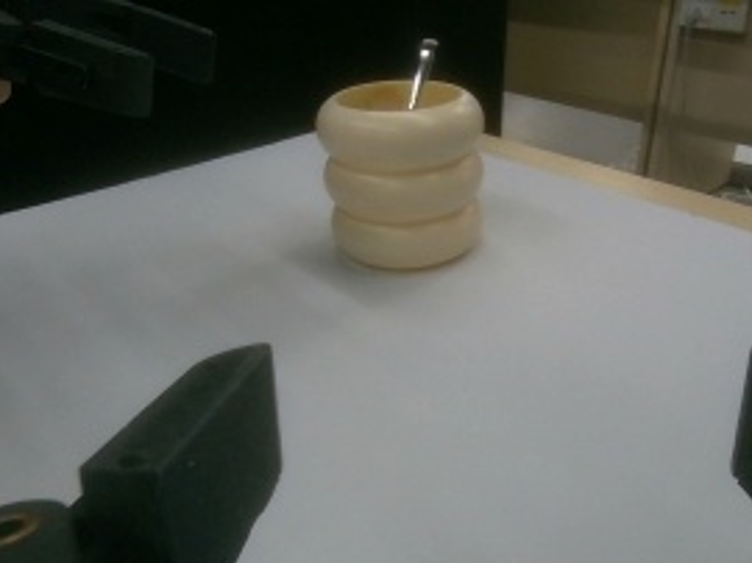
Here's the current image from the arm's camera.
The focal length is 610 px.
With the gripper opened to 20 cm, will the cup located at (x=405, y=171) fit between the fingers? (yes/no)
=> yes
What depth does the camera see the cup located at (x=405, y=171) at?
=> Estimated at 35 cm.
